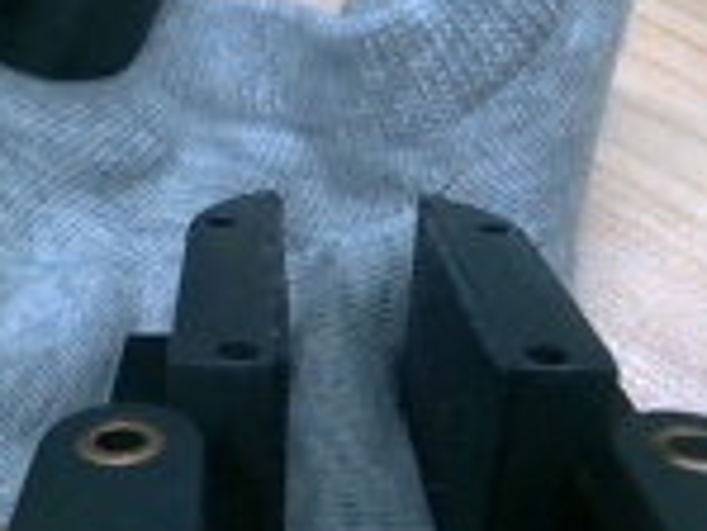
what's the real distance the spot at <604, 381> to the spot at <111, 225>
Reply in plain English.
The spot at <604, 381> and the spot at <111, 225> sit about 5.1 centimeters from each other.

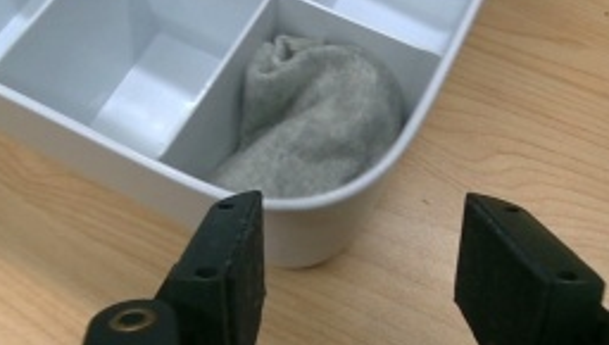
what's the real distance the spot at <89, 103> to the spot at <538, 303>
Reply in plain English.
The spot at <89, 103> and the spot at <538, 303> sit about 18.8 centimeters from each other.

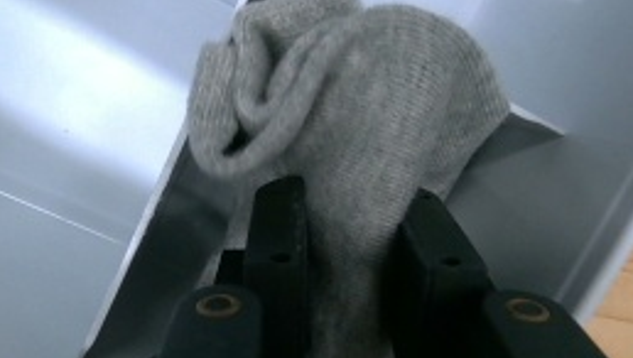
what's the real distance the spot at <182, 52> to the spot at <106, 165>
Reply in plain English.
The spot at <182, 52> and the spot at <106, 165> sit about 3.5 centimeters from each other.

